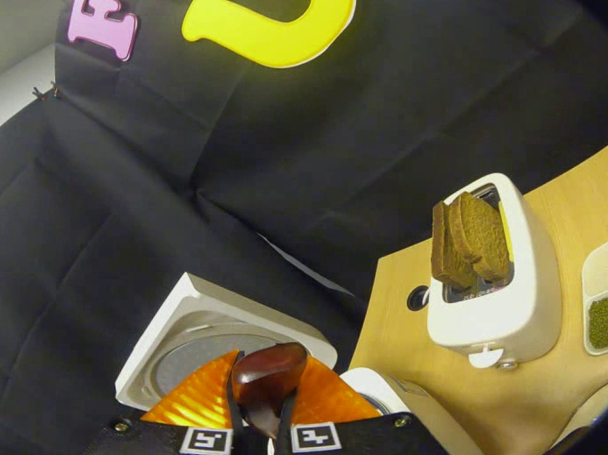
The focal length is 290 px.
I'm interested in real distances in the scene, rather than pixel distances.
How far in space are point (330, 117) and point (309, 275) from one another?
1.745 feet

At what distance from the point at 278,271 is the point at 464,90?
2.342 feet

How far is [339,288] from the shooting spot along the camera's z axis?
34.36 inches

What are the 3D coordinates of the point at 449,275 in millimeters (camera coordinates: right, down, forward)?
(150, 54, 264)

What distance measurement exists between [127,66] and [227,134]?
0.358 meters

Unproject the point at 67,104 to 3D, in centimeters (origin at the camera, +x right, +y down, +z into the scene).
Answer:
(-70.9, -44.6, 58.0)

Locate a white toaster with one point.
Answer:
(485, 291)

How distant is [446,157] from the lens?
0.512 m

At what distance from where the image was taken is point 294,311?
2.982 ft

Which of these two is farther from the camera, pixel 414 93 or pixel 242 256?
pixel 242 256

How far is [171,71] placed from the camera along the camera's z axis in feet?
1.746

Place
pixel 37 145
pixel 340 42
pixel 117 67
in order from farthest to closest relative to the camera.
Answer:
1. pixel 37 145
2. pixel 117 67
3. pixel 340 42

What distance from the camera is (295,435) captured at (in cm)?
6.2

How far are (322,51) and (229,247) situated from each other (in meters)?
0.622

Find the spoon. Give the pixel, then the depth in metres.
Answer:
(269, 372), 0.089 metres

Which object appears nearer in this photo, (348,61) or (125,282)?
(348,61)

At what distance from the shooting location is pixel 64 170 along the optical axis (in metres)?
0.712

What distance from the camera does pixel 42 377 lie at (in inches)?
19.09

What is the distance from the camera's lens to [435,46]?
0.341 meters
